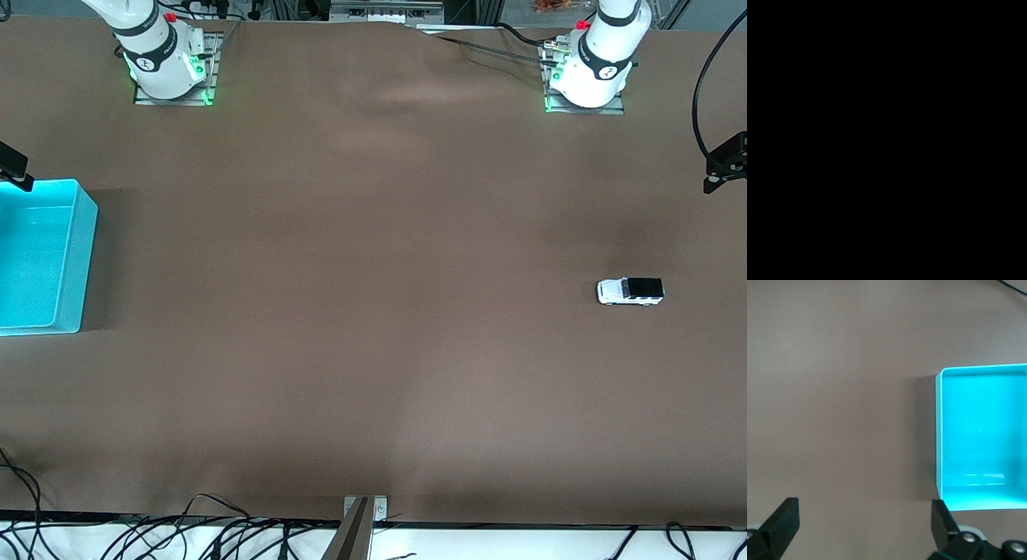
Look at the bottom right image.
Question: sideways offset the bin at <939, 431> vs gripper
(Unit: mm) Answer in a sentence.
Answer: The side-to-side move that centers the gripper on the bin at <939, 431> is 150 mm right.

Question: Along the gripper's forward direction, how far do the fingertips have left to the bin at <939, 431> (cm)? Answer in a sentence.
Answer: For the fingertips to be even with the bin at <939, 431>, the arm must advance 37.4 cm.

